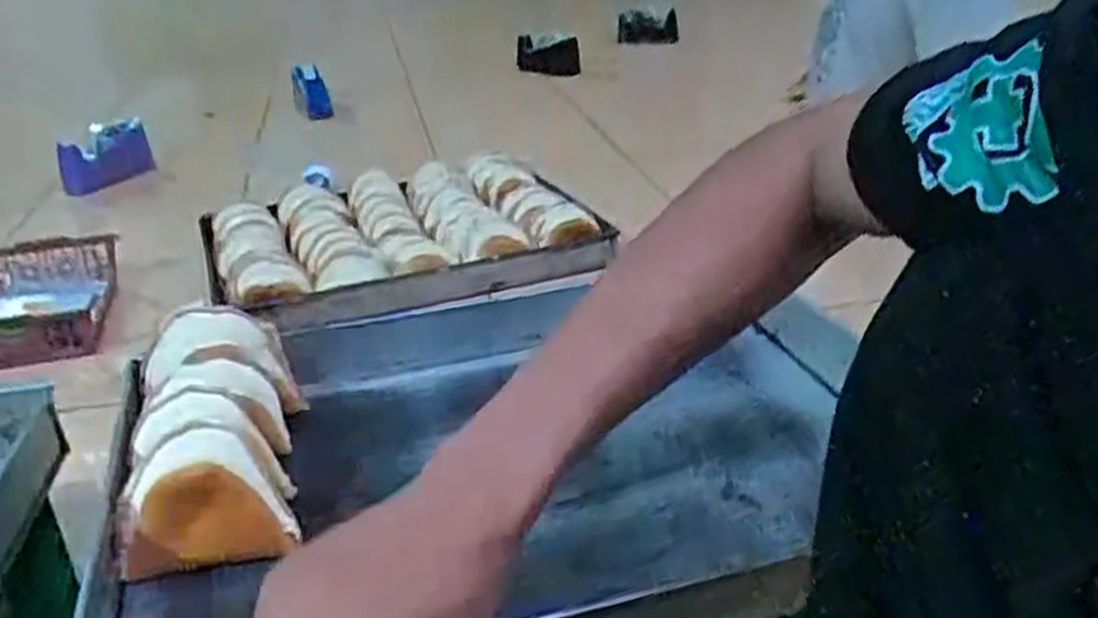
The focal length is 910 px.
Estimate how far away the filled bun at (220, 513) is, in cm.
64.5
